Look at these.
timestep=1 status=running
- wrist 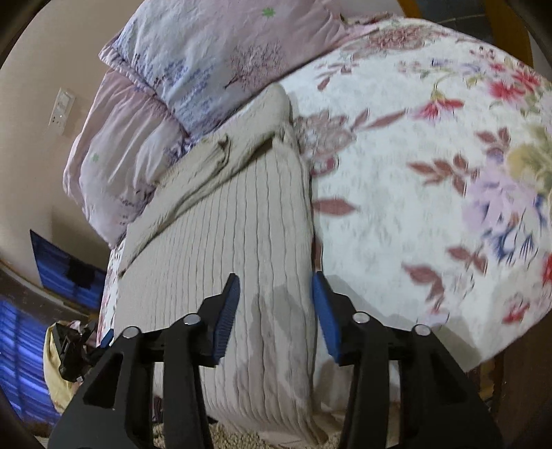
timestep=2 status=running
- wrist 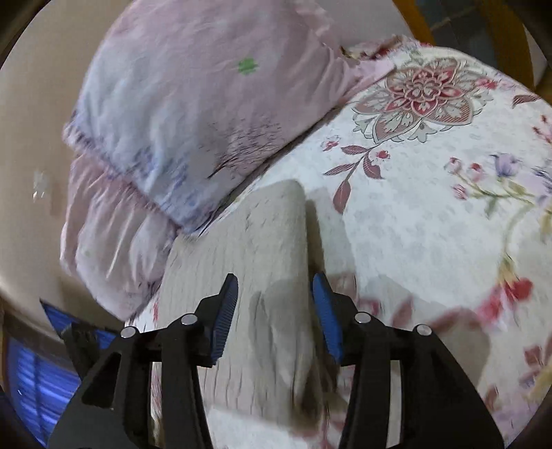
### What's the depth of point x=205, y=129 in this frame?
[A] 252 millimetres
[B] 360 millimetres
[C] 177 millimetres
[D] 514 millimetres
A

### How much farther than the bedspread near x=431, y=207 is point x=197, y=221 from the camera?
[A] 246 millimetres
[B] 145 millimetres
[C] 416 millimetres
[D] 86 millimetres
A

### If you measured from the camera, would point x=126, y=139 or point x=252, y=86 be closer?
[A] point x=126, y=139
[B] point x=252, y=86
B

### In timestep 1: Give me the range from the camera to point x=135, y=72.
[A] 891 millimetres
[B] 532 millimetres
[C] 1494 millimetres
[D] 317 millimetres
D

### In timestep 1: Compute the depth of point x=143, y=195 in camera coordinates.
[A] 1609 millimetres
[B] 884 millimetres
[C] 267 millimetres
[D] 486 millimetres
D

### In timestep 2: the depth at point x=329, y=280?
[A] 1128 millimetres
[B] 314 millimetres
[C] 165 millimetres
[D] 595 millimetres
C

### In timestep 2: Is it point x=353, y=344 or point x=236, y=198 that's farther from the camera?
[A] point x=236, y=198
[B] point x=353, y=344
A

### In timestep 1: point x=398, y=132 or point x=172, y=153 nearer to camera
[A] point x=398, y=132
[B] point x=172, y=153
A

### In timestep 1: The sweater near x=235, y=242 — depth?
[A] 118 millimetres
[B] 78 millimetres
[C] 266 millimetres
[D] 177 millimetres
D

